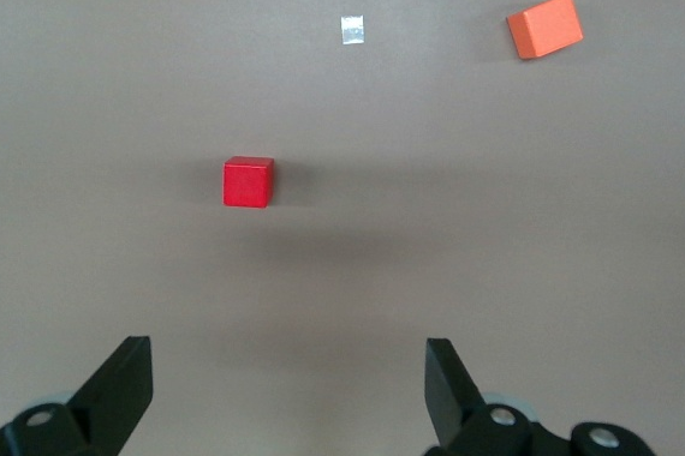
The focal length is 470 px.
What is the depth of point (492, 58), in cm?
52.3
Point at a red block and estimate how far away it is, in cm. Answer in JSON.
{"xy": [249, 181], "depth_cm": 50.9}
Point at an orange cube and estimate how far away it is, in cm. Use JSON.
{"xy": [546, 27], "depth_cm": 46.9}
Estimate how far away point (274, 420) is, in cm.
62.6
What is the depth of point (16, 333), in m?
0.619
